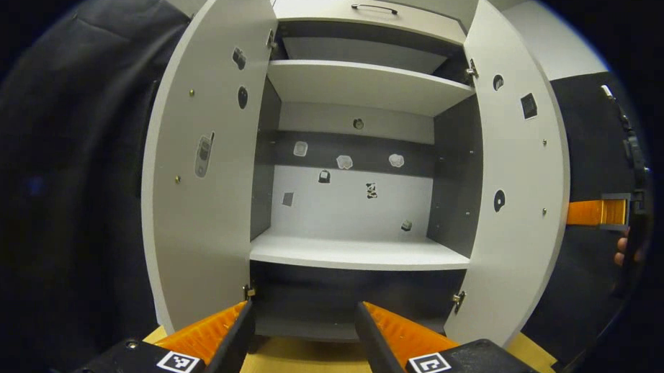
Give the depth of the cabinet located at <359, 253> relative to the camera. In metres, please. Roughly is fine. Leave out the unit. 0.46
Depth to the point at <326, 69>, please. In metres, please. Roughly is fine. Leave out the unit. 0.45
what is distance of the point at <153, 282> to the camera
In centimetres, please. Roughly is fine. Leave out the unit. 13
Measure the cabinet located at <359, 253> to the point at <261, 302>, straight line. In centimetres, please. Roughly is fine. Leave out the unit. 28
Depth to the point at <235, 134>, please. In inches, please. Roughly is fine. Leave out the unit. 11
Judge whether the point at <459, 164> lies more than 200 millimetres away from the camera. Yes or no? yes
